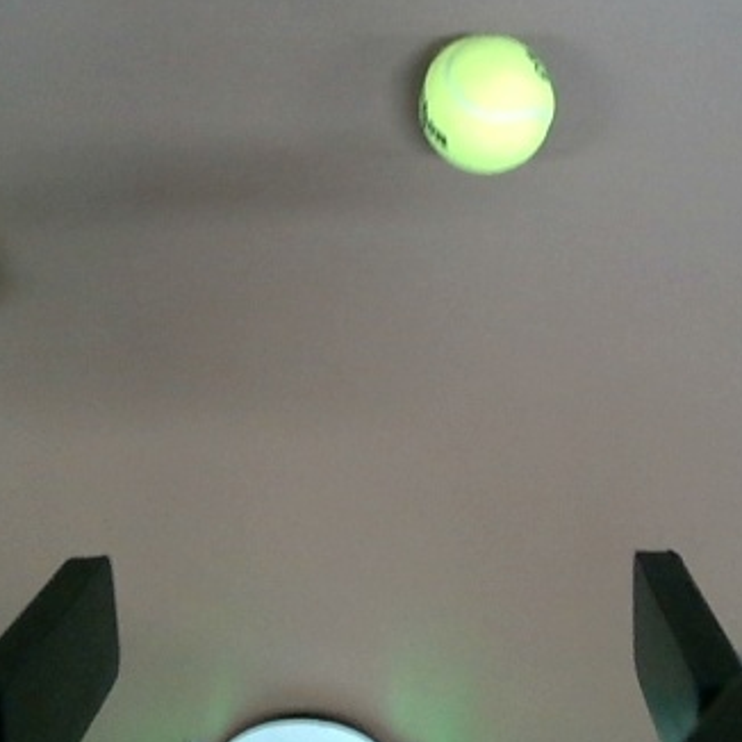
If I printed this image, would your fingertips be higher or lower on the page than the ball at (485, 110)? Lower.
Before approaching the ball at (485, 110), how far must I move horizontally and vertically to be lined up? Right 3.9 cm, up 9.6 cm.
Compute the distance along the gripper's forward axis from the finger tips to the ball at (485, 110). 27.6 cm.
